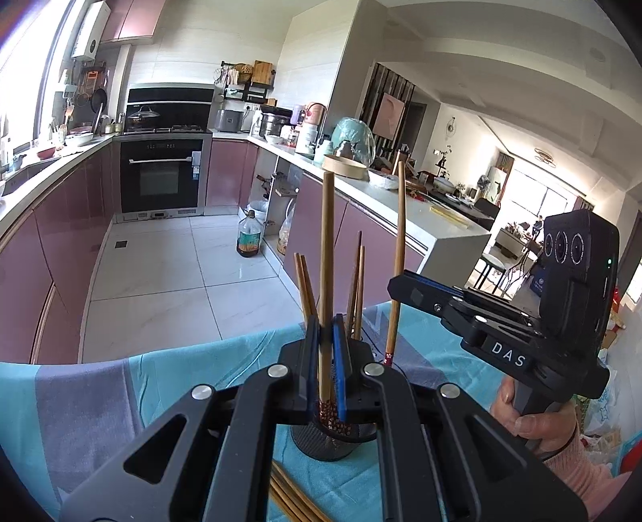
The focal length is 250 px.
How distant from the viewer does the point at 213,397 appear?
6.2 centimetres

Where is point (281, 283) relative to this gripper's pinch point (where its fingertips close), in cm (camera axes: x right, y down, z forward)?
(-27.4, 12.0, 147.3)

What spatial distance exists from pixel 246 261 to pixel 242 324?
600 mm

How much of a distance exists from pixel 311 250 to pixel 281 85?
6.272 ft

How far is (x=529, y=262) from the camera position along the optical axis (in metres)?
3.33

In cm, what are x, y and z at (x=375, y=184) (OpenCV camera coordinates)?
(23.3, -33.5, 104.8)

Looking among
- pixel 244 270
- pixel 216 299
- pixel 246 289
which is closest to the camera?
pixel 216 299

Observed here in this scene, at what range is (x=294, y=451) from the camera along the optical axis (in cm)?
20.8

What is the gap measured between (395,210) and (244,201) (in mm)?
1741

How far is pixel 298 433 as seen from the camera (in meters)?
0.20

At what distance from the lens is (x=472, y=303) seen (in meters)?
0.17

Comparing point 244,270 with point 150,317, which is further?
point 244,270

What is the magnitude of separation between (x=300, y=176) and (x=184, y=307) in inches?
38.50

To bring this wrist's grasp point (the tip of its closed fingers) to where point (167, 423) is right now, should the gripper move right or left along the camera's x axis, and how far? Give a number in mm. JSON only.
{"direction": "left", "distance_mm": 44}

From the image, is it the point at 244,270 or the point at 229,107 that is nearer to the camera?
the point at 244,270

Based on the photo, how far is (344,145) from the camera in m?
1.25

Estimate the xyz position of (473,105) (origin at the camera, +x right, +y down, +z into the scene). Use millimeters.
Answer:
(2650, -2710, 3109)

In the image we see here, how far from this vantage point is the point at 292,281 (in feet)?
4.81

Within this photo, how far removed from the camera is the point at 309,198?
123.1 centimetres

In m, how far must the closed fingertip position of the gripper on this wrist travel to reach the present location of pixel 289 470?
0.20

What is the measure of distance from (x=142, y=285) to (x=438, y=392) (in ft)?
5.31

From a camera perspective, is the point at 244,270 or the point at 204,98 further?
the point at 204,98

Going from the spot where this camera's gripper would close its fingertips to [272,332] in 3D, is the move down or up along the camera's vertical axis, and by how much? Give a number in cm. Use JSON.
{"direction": "down", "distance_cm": 7.1}

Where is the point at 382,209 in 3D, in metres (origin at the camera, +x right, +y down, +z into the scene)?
(0.204, -0.171, 0.813)

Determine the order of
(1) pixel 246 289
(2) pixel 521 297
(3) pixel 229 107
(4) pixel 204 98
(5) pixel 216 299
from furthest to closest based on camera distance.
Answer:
(2) pixel 521 297 → (3) pixel 229 107 → (4) pixel 204 98 → (1) pixel 246 289 → (5) pixel 216 299

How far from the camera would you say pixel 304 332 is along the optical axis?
1.164ft

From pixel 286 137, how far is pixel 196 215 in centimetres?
112.5
